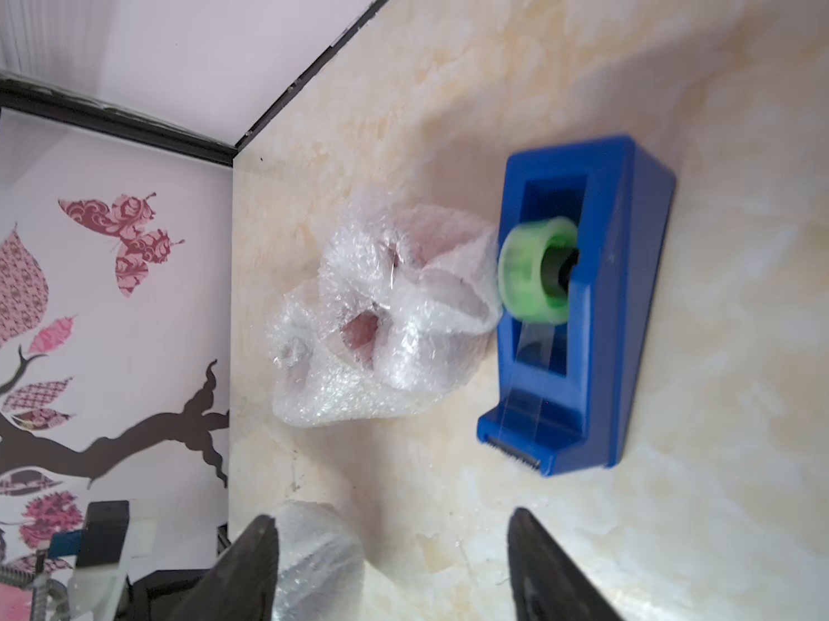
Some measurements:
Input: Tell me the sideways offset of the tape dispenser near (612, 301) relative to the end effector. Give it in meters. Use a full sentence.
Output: Taken left-right from the claw, the tape dispenser near (612, 301) is located 0.101 m right.
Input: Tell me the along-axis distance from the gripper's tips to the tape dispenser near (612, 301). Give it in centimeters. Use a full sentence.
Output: Looking down the gripper's axis, the fingertips are behind the tape dispenser near (612, 301) by 9.9 cm.
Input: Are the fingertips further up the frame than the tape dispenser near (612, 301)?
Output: No.
